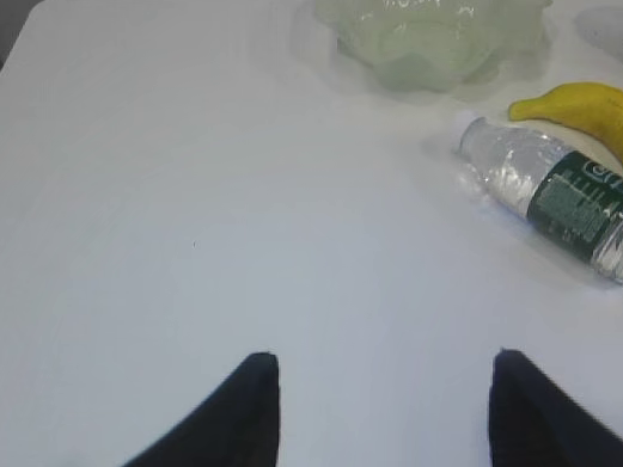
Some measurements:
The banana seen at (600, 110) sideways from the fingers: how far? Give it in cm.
My estimate is 17.9cm right.
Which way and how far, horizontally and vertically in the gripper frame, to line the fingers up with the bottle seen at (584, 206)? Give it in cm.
It's 13.4cm right and 4.6cm down in the gripper's frame.
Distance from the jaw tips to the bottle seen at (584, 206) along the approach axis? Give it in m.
Roughly 0.270m.
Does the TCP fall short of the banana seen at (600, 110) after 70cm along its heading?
No
